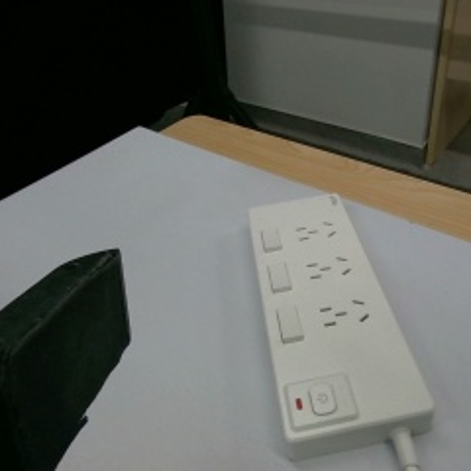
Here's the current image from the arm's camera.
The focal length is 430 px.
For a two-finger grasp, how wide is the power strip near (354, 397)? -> 8.3 cm
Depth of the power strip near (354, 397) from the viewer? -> 24.2 cm
